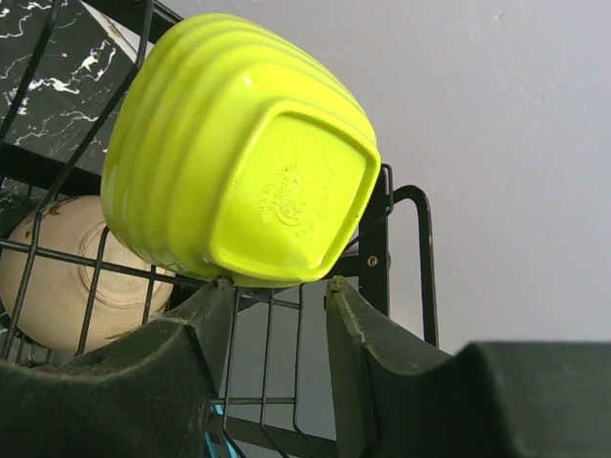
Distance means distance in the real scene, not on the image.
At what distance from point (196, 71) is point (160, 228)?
4.6 cm

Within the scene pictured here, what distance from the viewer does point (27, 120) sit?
1.065 feet

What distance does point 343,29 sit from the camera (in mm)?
348

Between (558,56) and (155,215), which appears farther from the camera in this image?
(558,56)

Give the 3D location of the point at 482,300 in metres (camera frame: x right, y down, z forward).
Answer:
(0.227, 0.092, 0.539)

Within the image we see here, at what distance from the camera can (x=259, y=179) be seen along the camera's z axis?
0.409 feet

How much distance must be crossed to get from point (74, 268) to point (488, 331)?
0.52m

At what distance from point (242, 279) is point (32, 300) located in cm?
18.7

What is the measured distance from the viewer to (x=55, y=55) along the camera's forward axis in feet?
1.15

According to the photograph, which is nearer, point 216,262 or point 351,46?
point 216,262

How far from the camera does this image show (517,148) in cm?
37.7

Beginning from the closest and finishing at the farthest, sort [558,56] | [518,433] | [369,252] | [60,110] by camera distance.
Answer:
1. [518,433]
2. [369,252]
3. [558,56]
4. [60,110]

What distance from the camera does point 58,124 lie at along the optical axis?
0.34 m

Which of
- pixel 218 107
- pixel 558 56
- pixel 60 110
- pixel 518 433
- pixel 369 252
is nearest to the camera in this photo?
pixel 518 433

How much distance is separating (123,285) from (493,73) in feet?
1.05

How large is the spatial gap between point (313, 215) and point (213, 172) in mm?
40

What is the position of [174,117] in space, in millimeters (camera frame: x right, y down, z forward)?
(-37, -31, 117)

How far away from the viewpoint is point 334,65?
0.38 m

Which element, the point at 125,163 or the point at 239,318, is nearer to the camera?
the point at 125,163

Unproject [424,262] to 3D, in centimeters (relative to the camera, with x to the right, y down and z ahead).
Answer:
(5.4, 1.5, 19.0)

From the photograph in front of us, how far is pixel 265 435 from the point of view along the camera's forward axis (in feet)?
0.73

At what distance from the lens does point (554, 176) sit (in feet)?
1.26

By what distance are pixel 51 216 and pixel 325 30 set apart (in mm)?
256
